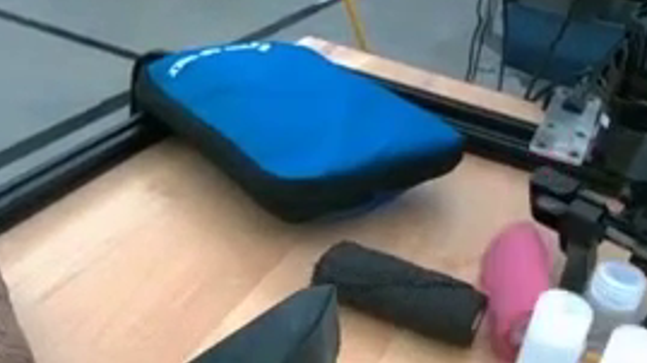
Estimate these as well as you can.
Query: Which of these two is further from the camera: pixel (22, 301), pixel (3, 152)?
Result: Pixel (3, 152)
Query: Estimate the camera's range to pixel (313, 116).
Result: Around 59.2 cm
Query: how far away is pixel (453, 99) from the camera in this shot
Result: Around 77.4 cm
